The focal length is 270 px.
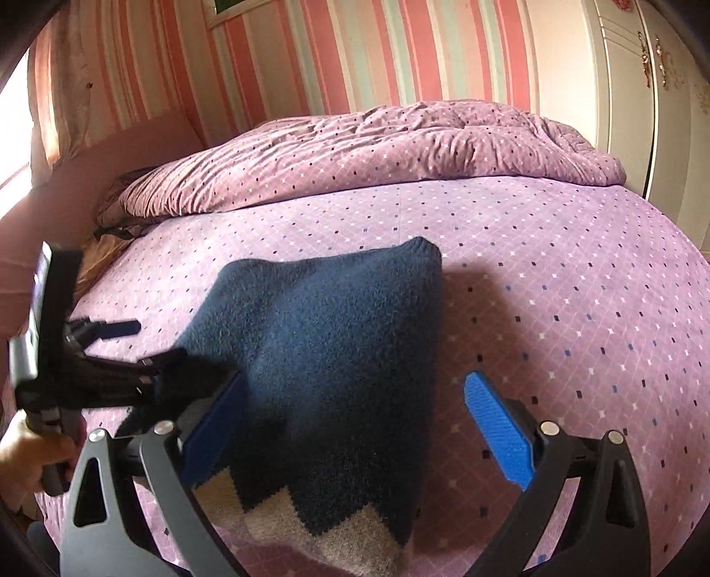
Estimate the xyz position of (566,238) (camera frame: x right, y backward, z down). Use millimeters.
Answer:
(352, -351, -90)

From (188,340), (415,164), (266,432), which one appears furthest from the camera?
(415,164)

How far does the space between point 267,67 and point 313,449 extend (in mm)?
1815

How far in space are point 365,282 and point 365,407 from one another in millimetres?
122

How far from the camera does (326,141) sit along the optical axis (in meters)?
0.66

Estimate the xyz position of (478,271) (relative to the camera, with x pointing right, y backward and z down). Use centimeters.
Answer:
(16.5, -34.0, -2.7)

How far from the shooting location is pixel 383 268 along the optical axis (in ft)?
0.86

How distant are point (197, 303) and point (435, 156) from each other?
596 mm

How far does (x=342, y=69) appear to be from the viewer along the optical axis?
113.4 centimetres

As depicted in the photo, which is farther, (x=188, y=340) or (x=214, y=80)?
(x=214, y=80)

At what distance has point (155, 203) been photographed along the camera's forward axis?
762mm

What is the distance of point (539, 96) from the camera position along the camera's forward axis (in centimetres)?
95.7

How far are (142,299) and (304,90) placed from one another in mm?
1423

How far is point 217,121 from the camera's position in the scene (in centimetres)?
141.5

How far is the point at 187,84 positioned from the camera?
120.9 centimetres

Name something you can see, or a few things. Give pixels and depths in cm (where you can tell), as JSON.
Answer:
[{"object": "rumpled duvet", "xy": [377, 151], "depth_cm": 59.8}, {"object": "white wardrobe", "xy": [639, 111]}, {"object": "beige zigzag band", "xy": [284, 515]}]

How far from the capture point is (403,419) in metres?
0.15
